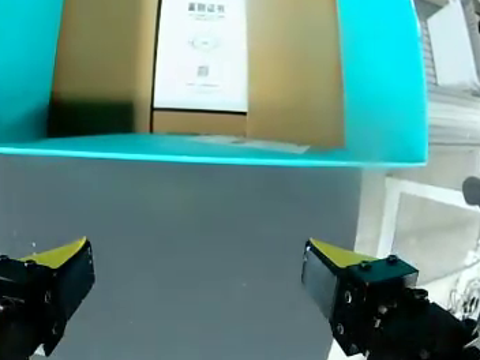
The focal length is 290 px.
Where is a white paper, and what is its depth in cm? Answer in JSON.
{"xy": [201, 74], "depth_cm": 34.5}
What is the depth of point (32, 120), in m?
0.294
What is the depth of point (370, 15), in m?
0.265
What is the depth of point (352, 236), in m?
0.351
